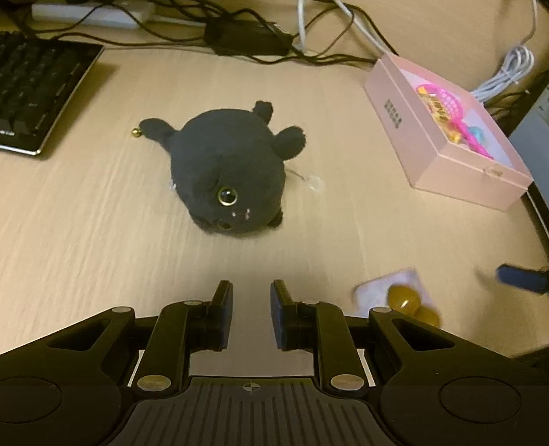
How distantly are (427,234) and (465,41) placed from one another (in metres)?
0.377

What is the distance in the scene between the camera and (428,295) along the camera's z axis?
24.5 centimetres

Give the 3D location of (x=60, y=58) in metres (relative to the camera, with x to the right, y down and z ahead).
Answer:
(-0.180, -0.138, 0.208)

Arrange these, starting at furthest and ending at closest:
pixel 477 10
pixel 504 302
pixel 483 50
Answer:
pixel 483 50, pixel 477 10, pixel 504 302

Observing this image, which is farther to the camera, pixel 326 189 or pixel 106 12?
pixel 106 12

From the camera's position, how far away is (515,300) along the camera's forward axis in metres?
0.284

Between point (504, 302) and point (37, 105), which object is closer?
point (37, 105)

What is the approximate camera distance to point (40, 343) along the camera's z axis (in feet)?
0.204

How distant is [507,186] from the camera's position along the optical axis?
13.15 inches

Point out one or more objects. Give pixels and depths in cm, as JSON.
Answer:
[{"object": "desk", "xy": [30, 226], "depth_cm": 16.8}, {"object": "black plush cat", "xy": [225, 178], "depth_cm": 17.0}]

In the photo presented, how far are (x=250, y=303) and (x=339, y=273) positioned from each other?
7.1cm

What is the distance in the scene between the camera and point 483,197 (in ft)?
1.139

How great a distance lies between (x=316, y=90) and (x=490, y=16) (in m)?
0.358

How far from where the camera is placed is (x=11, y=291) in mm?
142

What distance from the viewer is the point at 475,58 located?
0.439 m

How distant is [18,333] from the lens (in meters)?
0.132

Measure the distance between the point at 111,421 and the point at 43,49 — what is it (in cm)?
30.0

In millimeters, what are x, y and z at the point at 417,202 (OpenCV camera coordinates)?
(147, -19, 313)
